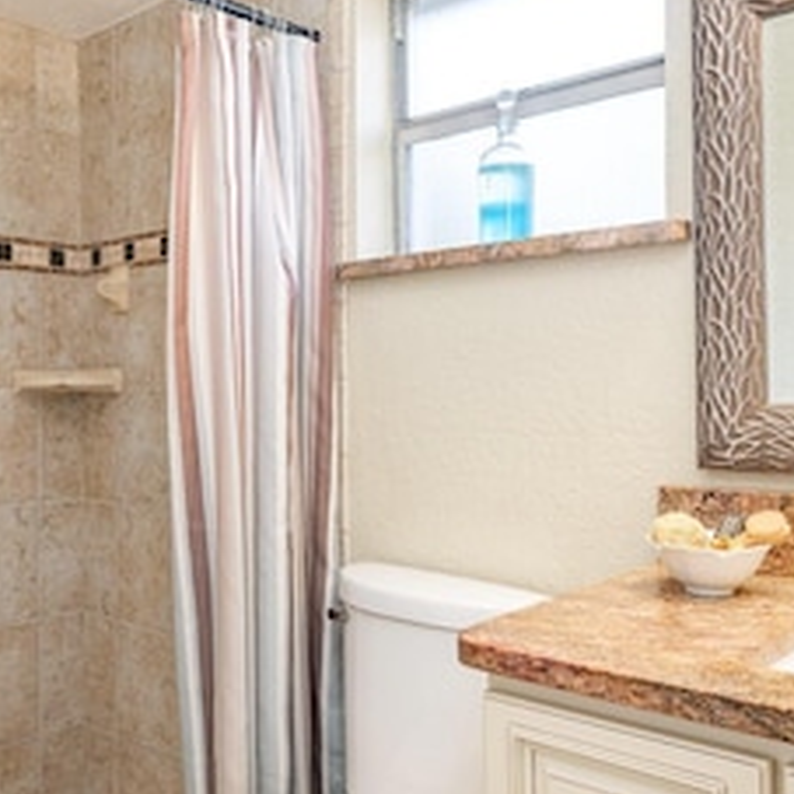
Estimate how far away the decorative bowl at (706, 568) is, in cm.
119.1
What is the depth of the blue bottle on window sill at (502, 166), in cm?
178.4
